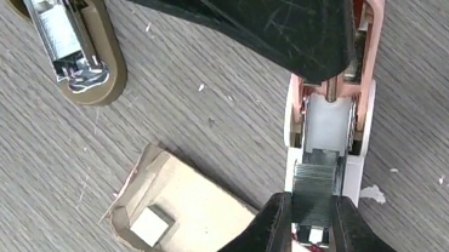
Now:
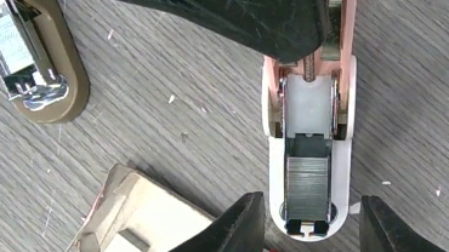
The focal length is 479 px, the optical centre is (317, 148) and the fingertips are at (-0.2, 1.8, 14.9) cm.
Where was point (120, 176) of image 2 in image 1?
[152, 155]
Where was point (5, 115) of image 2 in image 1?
[48, 97]
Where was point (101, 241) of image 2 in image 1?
[130, 215]
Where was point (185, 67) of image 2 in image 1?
[214, 59]
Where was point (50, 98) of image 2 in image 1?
[92, 82]
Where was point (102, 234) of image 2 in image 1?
[132, 208]
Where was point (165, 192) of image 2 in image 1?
[193, 171]
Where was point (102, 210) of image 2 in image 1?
[134, 186]
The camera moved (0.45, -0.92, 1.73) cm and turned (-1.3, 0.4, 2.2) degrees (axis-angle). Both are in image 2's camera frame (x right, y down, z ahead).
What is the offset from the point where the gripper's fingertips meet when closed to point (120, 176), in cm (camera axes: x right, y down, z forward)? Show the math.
Match in image 1: (152, 155)
Lens distortion: small
Corrected for the turn = (152, 155) rotated by (1.3, -0.4, -2.2) degrees = (148, 151)
Shift in x = 148 - 120 = 28 px
Pixels from centre = 148 - 317 = -169 px
Depth = (focal length × move right - pixels from centre × move ahead) / shift = (479 × 0.45 - (-169) × 1.73) / 28 = (215.55 - (-292.37)) / 28 = 507.92 / 28 = 18.1 cm
Right of the camera = (x - centre x) × depth / focal length = (120 - 317) × 18.1 / 479 = -7.4 cm
Down from the camera = (y - centre y) × depth / focal length = (176 - 148) × 18.1 / 479 = 1.1 cm
From the fingertips = (right, down, depth) - fingertips = (-7.4, 1.1, 18.1) - (-0.2, 1.8, 14.9) = (-7.2, -0.7, 3.2) cm
Between the fingers? no
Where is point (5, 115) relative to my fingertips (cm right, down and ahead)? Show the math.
Match in image 1: (48, 97)
Lens distortion: small
Corrected for the turn = (48, 97) rotated by (1.3, -0.4, -2.2) degrees = (41, 96)
Shift in x = 41 - 5 = 36 px
Pixels from centre = 41 - 317 = -276 px
Depth = (focal length × move right - pixels from centre × move ahead) / shift = (479 × 0.45 - (-276) × 1.73) / 36 = (215.55 - (-477.48)) / 36 = 693.03 / 36 = 19.3 cm
Right of the camera ≈ -12.8 cm
Down from the camera ≈ -1.3 cm
From the fingertips = (right, down, depth) - fingertips = (-12.8, -1.3, 19.3) - (-0.2, 1.8, 14.9) = (-12.6, -3.1, 4.4) cm
Between the fingers? no
